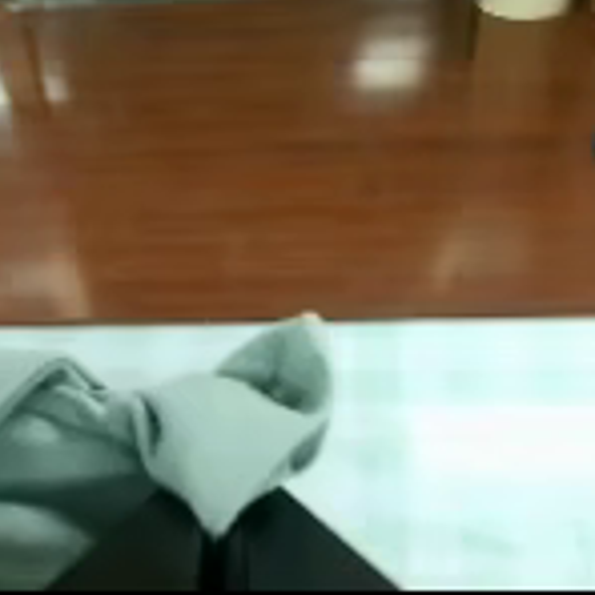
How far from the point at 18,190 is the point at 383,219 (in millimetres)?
406

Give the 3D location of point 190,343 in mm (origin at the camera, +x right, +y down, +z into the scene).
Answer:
(-99, 43, 848)

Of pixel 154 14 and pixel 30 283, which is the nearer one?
pixel 30 283

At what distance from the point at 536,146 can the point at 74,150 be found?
1.707 ft

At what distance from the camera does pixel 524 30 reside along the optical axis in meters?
1.214

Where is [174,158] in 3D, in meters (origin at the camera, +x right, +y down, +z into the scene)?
(-0.140, -0.159, 1.044)

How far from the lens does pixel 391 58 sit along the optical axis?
1175mm

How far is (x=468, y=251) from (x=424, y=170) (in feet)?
0.433

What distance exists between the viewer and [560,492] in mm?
721

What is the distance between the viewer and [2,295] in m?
0.897

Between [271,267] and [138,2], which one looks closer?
[271,267]

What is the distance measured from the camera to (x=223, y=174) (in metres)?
1.021

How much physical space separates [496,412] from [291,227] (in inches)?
11.77

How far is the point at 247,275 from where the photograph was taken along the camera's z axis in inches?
35.79

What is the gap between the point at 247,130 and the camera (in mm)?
1076

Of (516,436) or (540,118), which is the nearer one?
(516,436)

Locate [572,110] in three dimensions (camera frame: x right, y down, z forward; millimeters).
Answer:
(310, -212, 1083)

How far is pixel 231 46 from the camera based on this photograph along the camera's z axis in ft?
3.973

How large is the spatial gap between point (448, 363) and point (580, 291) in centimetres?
16.1

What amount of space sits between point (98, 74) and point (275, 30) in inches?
9.61

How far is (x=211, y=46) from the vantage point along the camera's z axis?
3.980 feet
